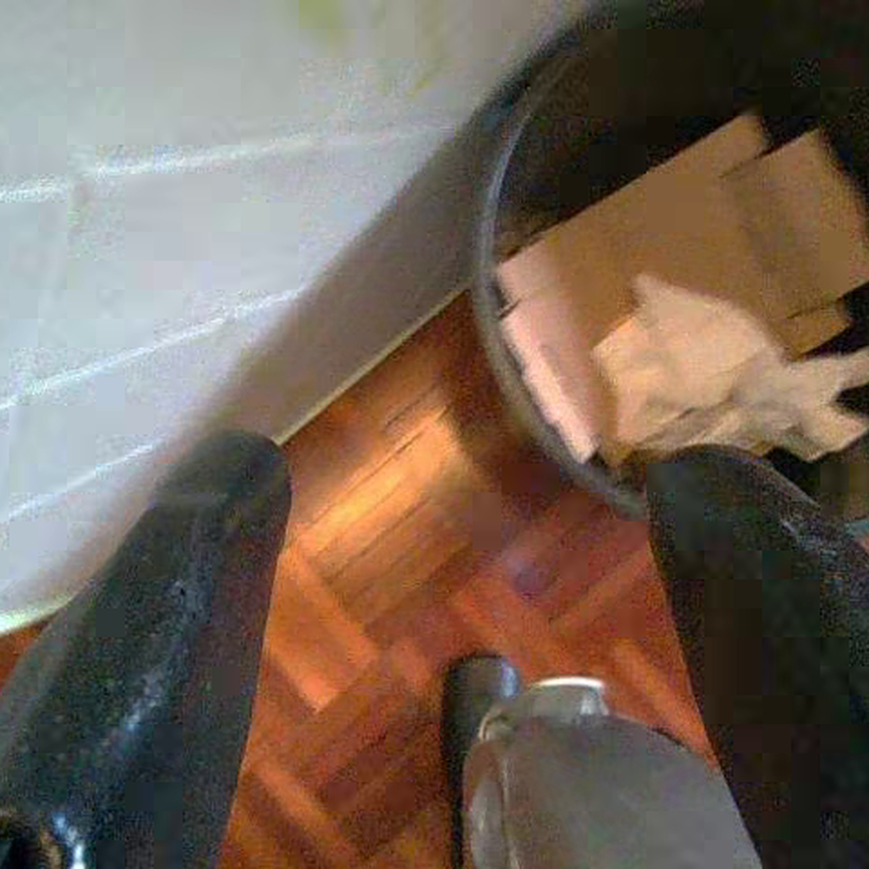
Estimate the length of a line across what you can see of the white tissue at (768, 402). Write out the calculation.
Real size ≈ 16.1 cm
Endpoints: (597, 347), (864, 433)
Size in pixels = √((864 - 597)² + (433 - 347)²) = 281 px
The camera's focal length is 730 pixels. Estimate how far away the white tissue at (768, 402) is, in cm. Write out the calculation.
Depth = focal length · real size / size in pixels = 730 · 16.1 / 281 = 41.8 cm
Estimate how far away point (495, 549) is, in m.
0.62
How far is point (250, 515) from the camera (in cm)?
8.1
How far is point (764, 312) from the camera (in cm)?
45.3
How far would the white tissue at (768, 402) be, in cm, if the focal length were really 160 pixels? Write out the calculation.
Depth = focal length · real size / size in pixels = 160 · 16.1 / 281 = 9.2 cm
